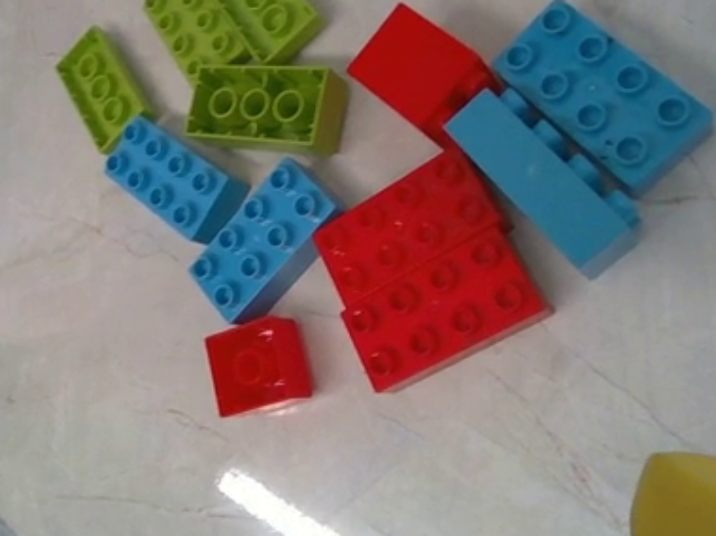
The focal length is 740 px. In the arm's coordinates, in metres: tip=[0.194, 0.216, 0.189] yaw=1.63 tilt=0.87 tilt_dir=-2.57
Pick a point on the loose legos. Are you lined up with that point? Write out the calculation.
Loose legos: pixel (420, 270)
Where the gripper would land if lowered straight down: (537, 446)
Gap right in the image: about -0.030 m
Gap up in the image: about 0.059 m
Image right, in the arm's axes = (cos(yaw), sin(yaw)) = (cos(1.63), sin(1.63)) = (-0.059, 0.998)
Image up, in the arm's axes = (-sin(yaw), cos(yaw)) = (-0.998, -0.059)
Move = gap right * image right + gap up * image up = -0.030 * (-0.059, 0.998) + 0.059 * (-0.998, -0.059) = (-0.057, -0.033) m
New position = tip + move = (0.194, 0.216) + (-0.057, -0.033) = (0.137, 0.183) m
Distance to move = sqrt((-0.057)^2 + (-0.033)^2) = 0.066 m
Lined up (within 0.02 m)? 0.066 >= 0.02, so no
